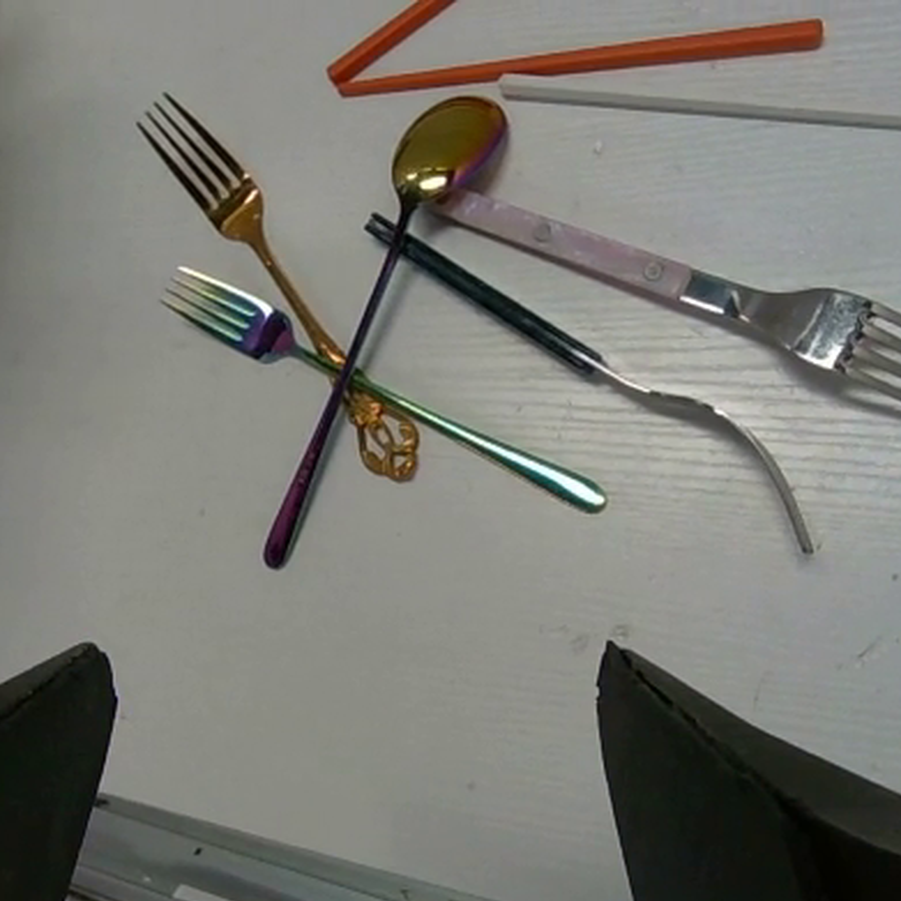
The along-axis distance from the fingertips to the white chopstick works out to 280mm.
The lateral shift required before the jaws line up with the gold fork located at (199,162) is 85mm left.
The white chopstick is positioned to the gripper's right.
The approach-axis offset between the TCP and the gold fork located at (199,162) is 323mm.
The side of the gripper that the silver fork located at (844,332) is on is the right.
Along where the gripper points, the separation between its tips and the silver fork located at (844,332) is 157mm.
